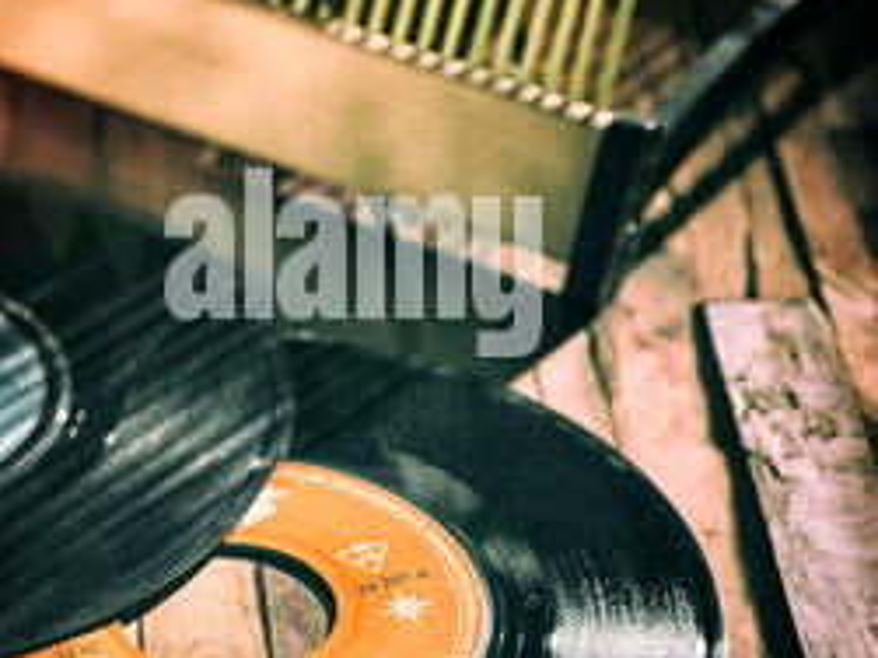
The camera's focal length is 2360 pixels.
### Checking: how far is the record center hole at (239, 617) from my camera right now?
That's 465 millimeters.

